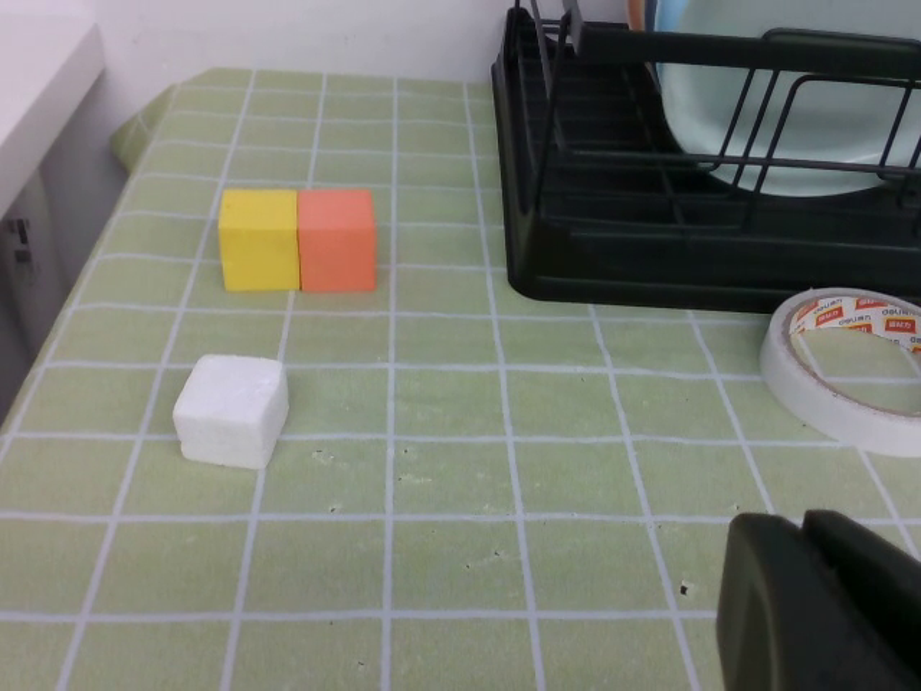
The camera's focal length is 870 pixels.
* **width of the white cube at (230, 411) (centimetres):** 4
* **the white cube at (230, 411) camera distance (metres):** 0.33
